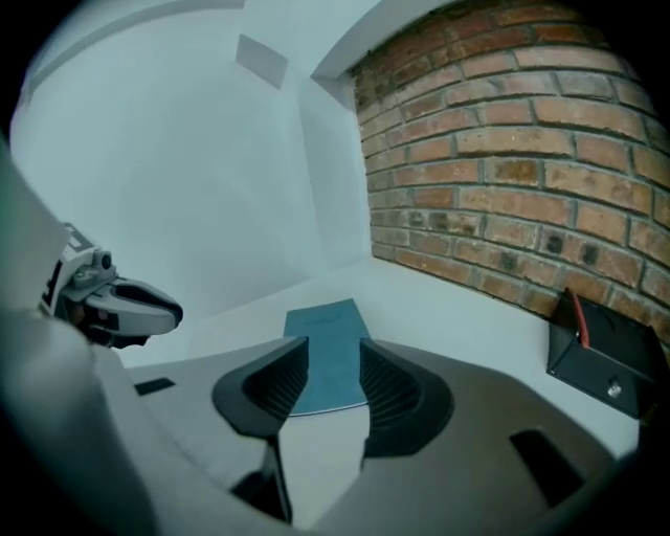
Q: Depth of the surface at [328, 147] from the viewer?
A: 43.0cm
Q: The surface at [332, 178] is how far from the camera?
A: 46.4cm
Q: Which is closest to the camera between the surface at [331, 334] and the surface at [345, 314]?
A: the surface at [331, 334]
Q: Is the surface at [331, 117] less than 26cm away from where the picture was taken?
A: no
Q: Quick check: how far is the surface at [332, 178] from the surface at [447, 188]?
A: 32.7cm
